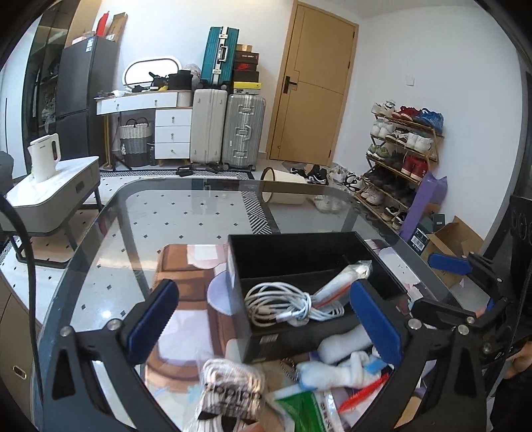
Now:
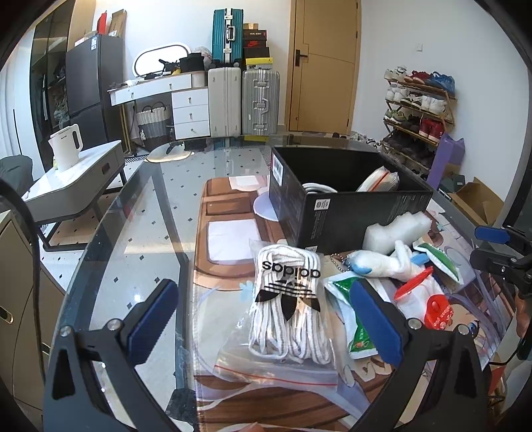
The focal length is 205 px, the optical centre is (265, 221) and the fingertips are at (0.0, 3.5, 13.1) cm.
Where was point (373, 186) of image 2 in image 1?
[337, 291]
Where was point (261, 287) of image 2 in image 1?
[203, 408]
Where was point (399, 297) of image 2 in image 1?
[345, 411]
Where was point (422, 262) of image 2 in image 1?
[379, 368]
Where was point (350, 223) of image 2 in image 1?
[304, 335]
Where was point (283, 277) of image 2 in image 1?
[225, 399]
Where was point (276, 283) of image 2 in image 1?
[218, 404]
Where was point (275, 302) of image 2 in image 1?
[216, 420]
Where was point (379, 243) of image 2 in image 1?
[333, 358]
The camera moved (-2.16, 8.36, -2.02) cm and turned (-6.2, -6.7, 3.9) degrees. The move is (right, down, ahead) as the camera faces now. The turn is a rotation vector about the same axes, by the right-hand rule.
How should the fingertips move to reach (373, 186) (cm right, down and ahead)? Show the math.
In image 1: (337, 291)
Lens distortion: too large to triangulate
Depth by eye ≈ 20.1 cm
Right of the camera ≈ 12.0 cm
Down from the camera ≈ -3.8 cm
Offset = (right, down, depth) - fingertips = (12.0, -3.8, 20.1) - (0.0, 3.5, 13.1) = (12.0, -7.3, 7.0) cm
If I closed now, would that point be between the fingertips? no
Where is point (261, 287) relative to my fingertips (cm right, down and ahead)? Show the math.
In image 1: (203, 408)
Lens distortion: too large to triangulate
Depth by eye ≈ 13.6 cm
Right of the camera ≈ -0.3 cm
Down from the camera ≈ 4.6 cm
Offset = (right, down, depth) - fingertips = (-0.3, 4.6, 13.6) - (0.0, 3.5, 13.1) = (-0.3, 1.1, 0.5) cm
If I closed now, would that point be between the fingertips? maybe
